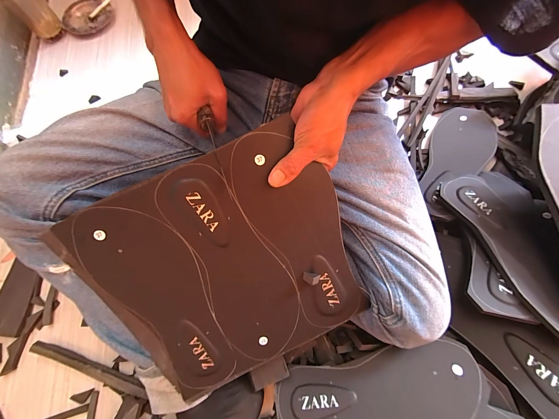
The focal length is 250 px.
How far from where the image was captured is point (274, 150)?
0.259 meters

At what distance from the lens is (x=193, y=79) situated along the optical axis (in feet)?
0.905

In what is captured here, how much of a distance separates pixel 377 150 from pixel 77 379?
562 millimetres

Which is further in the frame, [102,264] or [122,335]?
[122,335]

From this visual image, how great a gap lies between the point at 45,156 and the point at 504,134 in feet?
2.441

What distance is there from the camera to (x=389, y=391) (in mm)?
316

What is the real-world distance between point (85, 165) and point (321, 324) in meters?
0.348

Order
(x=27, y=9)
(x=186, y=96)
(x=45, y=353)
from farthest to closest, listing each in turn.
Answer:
(x=27, y=9)
(x=45, y=353)
(x=186, y=96)

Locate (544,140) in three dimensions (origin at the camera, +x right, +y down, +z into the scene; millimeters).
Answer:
(340, -88, 323)

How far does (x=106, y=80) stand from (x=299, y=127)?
546 millimetres

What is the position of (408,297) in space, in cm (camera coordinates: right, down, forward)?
(14.5, 9.9, 28.4)

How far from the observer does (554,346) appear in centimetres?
29.8

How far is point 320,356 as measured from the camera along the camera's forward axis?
1.195 ft

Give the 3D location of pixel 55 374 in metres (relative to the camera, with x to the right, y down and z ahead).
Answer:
(-0.348, 0.256, 0.391)

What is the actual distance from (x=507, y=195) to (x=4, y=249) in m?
0.859

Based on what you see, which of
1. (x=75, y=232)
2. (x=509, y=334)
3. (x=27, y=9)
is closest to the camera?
(x=75, y=232)

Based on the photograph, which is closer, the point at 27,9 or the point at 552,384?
the point at 552,384

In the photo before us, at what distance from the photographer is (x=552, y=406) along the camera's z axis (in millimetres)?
272

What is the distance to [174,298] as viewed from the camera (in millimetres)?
283

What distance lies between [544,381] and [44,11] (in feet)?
3.517

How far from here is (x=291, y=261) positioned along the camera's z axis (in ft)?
0.958

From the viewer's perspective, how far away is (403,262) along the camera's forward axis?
29.5 cm

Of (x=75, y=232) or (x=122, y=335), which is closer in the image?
(x=75, y=232)
